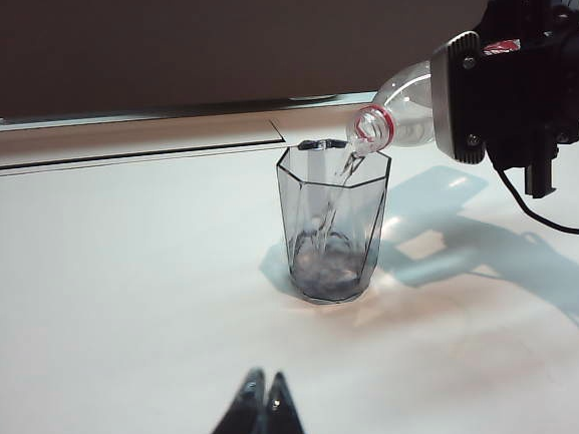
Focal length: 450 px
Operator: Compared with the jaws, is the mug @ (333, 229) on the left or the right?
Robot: right
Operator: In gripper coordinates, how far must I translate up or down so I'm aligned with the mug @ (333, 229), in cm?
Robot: 8.1 centimetres down
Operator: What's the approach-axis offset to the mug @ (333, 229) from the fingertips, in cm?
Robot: 19.5 centimetres
